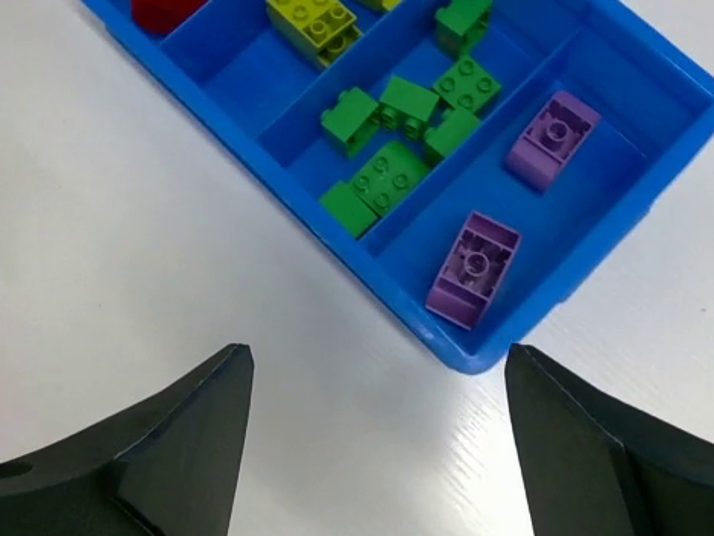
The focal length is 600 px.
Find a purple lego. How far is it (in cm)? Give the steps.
Position in the image: (480, 255)
Opposite edges: (449, 319), (497, 223)
Size in pixels = √((497 - 449)² + (319 - 223)²) = 107 px
True size ≈ 6.3 cm
Depth = focal length × true size / size in pixels = 600 × 6.3 / 107 = 35.3 cm
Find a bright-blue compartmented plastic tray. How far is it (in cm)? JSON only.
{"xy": [558, 35], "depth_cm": 35.2}
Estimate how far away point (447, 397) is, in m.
0.354
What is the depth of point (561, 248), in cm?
35.6
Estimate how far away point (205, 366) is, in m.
0.126
